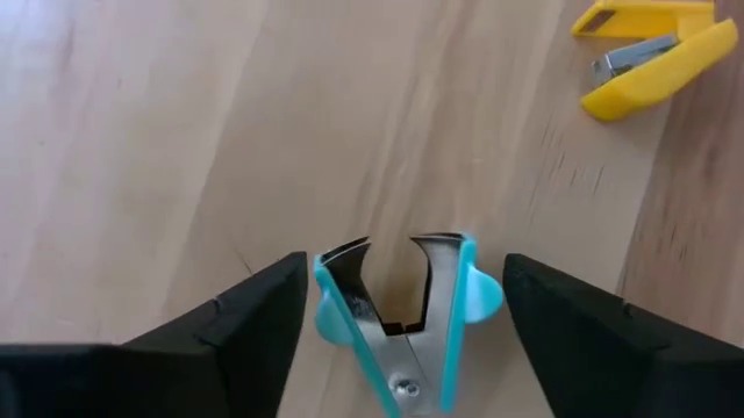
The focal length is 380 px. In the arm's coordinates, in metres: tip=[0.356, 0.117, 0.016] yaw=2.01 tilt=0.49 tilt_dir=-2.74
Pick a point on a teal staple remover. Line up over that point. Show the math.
Teal staple remover: pixel (407, 354)
Going straight down, the gripper lands at: (406, 277)
Error right in the picture ≈ -0.001 m
Error up in the picture ≈ -0.021 m
Picture right, in the arm's axes = (cos(yaw), sin(yaw)) = (cos(2.01), sin(2.01)) = (-0.425, 0.905)
Picture up, in the arm's axes = (-sin(yaw), cos(yaw)) = (-0.905, -0.425)
Move = error right × picture right + error up × picture up = -0.001 × (-0.425, 0.905) + (-0.021) × (-0.905, -0.425) = (0.019, 0.008) m
New position = tip + move = (0.356, 0.117) + (0.019, 0.008) = (0.375, 0.125) m
Length of the move = √(0.019² + 0.008²) = 0.021 m
Lined up to begin with (within 0.02 m)? 0.021 ≥ 0.02, so no
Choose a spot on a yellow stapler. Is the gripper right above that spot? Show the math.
Yellow stapler: pixel (644, 70)
Going straight down, the gripper lands at: (406, 277)
Error right in the picture ≈ 0.066 m
Error up in the picture ≈ 0.058 m
Picture right, in the arm's axes = (cos(yaw), sin(yaw)) = (cos(2.01), sin(2.01)) = (-0.425, 0.905)
Picture up, in the arm's axes = (-sin(yaw), cos(yaw)) = (-0.905, -0.425)
Move = error right × picture right + error up × picture up = 0.066 × (-0.425, 0.905) + 0.058 × (-0.905, -0.425) = (-0.081, 0.035) m
New position = tip + move = (0.356, 0.117) + (-0.081, 0.035) = (0.275, 0.152) m
Length of the move = √((-0.081)² + 0.035²) = 0.088 m
Lined up (within 0.02 m)? 0.088 ≥ 0.02, so no
